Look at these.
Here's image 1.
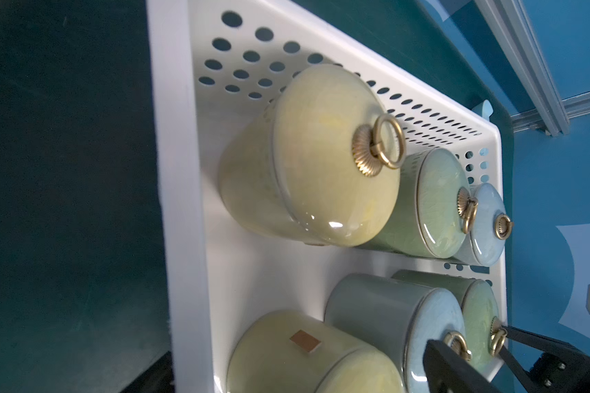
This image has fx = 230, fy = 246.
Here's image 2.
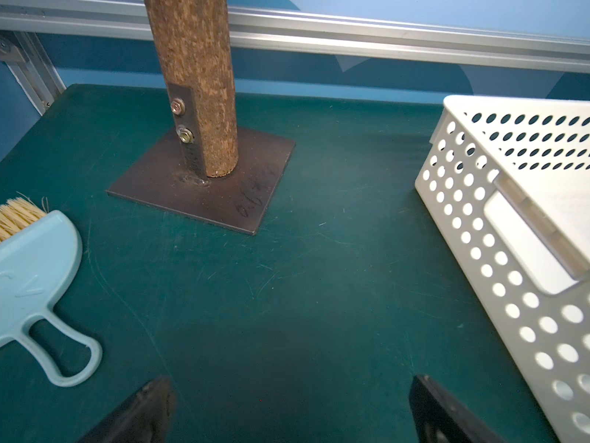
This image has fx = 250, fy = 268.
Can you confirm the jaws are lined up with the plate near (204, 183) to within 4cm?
No.
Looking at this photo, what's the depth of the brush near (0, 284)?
15.8cm.
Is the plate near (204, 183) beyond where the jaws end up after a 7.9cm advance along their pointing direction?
Yes.
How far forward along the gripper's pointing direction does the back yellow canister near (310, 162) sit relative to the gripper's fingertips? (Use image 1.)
3.5cm.
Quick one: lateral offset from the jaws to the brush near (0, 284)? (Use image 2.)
Left: 18.7cm.
